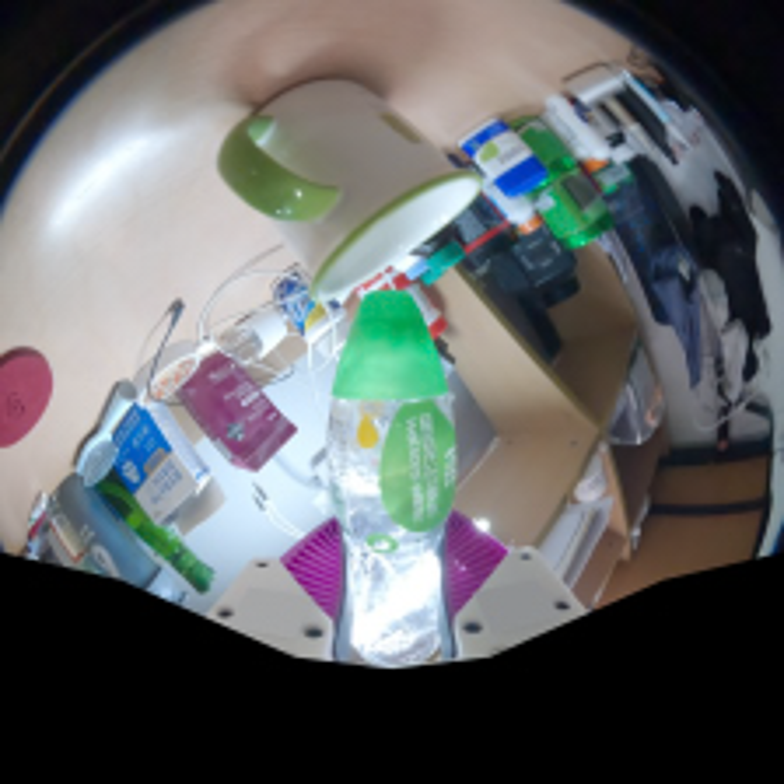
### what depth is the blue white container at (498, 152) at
226 mm

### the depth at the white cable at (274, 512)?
559 mm

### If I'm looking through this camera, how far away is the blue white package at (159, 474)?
272 mm

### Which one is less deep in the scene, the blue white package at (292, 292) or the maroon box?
the blue white package

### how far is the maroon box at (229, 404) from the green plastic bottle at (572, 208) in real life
497 mm

